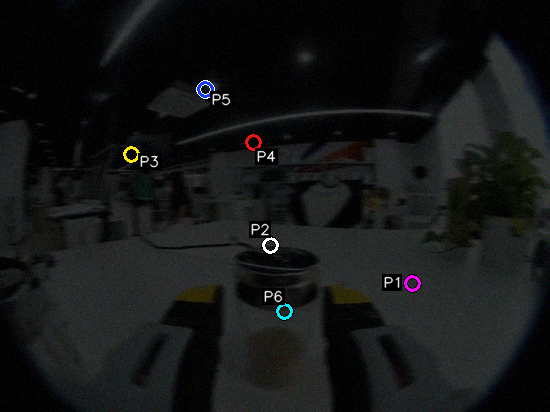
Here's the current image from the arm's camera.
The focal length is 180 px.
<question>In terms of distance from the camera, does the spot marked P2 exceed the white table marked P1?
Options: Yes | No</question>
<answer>Yes</answer>
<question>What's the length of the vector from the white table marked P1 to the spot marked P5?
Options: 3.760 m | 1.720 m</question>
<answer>3.760 m</answer>
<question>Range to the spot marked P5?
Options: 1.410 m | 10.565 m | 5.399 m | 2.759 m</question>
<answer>2.759 m</answer>
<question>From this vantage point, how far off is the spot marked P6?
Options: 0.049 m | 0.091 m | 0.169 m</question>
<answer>0.091 m</answer>
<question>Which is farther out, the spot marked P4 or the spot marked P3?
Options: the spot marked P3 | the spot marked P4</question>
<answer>the spot marked P4</answer>
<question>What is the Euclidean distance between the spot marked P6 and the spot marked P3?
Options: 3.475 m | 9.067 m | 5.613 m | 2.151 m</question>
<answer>2.151 m</answer>
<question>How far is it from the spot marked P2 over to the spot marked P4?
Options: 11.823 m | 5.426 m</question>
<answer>5.426 m</answer>
